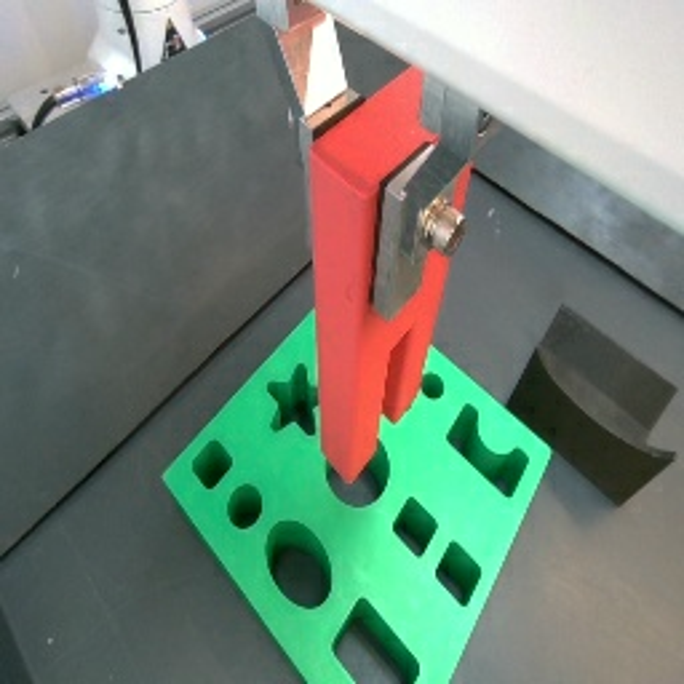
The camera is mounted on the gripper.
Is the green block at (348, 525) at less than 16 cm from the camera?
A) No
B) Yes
A

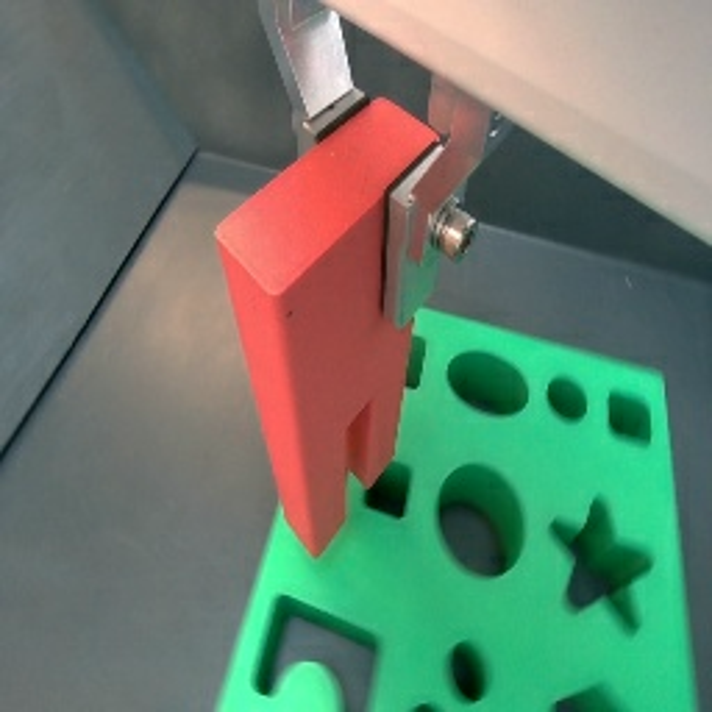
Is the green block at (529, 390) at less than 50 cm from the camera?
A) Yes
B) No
A

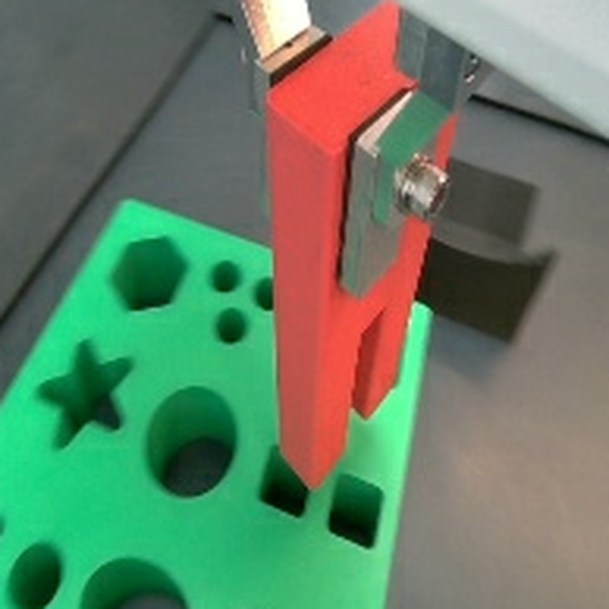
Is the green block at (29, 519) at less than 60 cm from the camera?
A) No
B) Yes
B

